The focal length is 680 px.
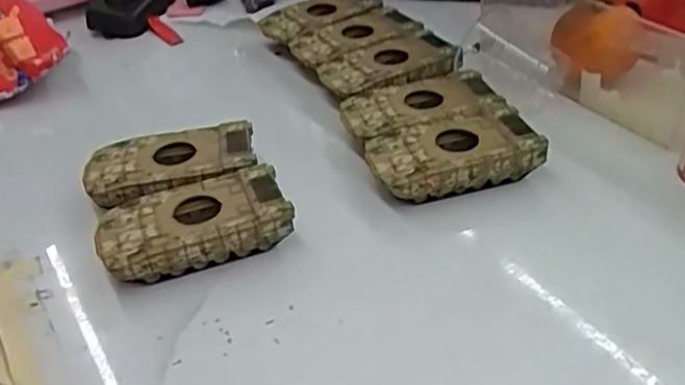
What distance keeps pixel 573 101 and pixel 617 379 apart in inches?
8.79

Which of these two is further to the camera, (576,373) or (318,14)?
(318,14)

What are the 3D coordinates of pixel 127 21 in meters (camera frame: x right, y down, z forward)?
(-0.184, -0.147, 0.586)

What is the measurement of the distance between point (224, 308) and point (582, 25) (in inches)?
11.73

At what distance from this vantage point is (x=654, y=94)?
0.409m

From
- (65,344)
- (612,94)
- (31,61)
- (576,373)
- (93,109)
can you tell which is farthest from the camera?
(93,109)

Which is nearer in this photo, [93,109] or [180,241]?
[180,241]

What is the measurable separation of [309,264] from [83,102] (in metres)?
0.302

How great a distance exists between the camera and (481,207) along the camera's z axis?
384mm

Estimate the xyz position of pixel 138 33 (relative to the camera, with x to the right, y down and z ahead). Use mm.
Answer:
(-177, -138, 595)

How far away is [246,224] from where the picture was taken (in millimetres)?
346

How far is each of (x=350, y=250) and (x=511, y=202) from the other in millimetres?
98

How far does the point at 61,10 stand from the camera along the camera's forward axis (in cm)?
63.6

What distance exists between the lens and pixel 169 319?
1.072 feet

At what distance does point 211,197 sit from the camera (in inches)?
14.52

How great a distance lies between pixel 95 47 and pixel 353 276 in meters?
0.353

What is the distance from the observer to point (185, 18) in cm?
60.9

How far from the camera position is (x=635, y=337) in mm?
303

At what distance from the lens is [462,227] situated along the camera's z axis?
14.74 inches

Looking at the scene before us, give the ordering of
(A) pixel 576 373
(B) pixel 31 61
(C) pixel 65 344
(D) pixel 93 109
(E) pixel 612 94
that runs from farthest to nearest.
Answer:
(D) pixel 93 109 > (B) pixel 31 61 > (E) pixel 612 94 > (C) pixel 65 344 > (A) pixel 576 373

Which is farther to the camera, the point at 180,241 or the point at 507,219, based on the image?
the point at 507,219

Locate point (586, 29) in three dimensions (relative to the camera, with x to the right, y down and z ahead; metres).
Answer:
(0.161, -0.107, 0.450)

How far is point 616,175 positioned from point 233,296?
228mm
